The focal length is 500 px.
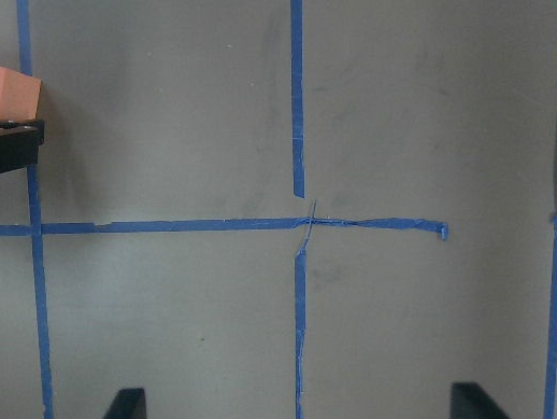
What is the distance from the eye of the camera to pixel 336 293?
0.463 metres

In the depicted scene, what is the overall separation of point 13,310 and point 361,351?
329 millimetres

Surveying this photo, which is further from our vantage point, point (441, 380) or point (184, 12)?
point (441, 380)

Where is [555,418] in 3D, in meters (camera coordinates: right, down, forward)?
(0.263, 0.199, 0.481)

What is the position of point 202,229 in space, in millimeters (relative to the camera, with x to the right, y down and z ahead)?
(-69, 19, 453)

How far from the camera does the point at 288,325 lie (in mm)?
465

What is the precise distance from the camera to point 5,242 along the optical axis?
0.450 metres

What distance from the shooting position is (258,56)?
1.440ft

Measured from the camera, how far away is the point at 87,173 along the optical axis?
1.462 feet

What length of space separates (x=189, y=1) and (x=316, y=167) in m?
0.181

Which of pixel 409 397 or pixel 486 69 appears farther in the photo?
pixel 409 397

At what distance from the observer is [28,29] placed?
1.415 ft

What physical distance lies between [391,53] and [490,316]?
0.838ft

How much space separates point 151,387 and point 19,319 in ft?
0.456

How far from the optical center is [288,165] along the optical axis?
449mm

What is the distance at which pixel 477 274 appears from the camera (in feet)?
1.523

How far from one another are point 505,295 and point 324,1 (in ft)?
1.020

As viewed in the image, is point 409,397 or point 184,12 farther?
point 409,397

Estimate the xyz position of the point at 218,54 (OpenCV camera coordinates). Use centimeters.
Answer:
(-5.2, -13.6, 43.8)

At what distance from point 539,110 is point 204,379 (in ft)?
1.277

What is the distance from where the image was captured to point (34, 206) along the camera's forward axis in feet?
1.468
